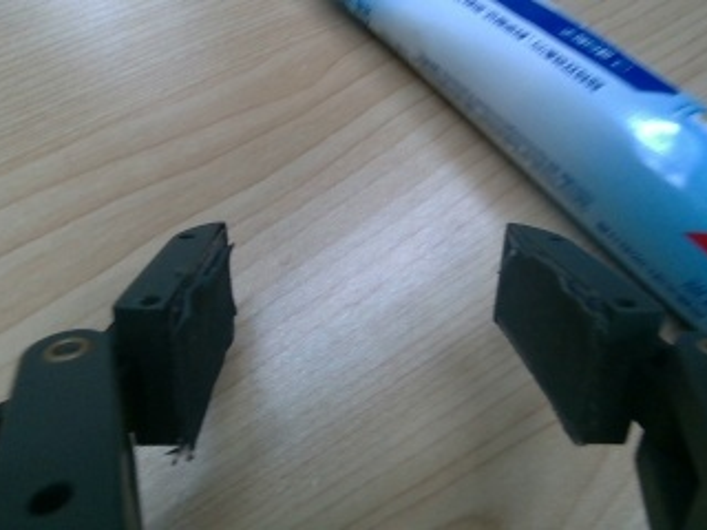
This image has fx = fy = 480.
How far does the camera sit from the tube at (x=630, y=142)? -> Approximately 11.4 cm
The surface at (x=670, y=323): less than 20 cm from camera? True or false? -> True
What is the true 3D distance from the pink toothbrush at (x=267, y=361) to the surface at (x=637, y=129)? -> I can't tell, because I don't see any pink toothbrush.
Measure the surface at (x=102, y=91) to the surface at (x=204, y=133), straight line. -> Approximately 3.7 cm
